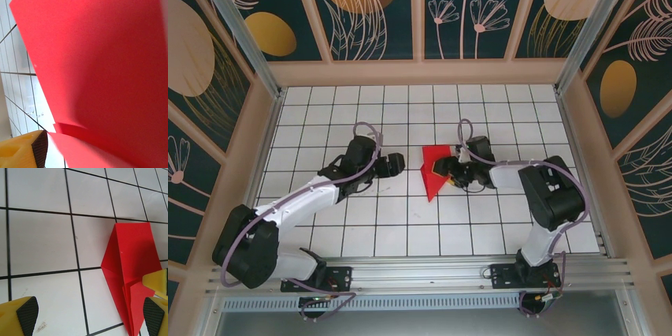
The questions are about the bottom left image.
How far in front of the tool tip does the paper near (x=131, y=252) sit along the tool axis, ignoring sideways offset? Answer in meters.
Around 0.141 meters to go.
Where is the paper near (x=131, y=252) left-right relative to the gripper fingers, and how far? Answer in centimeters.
Looks like 7.0 centimeters to the right.
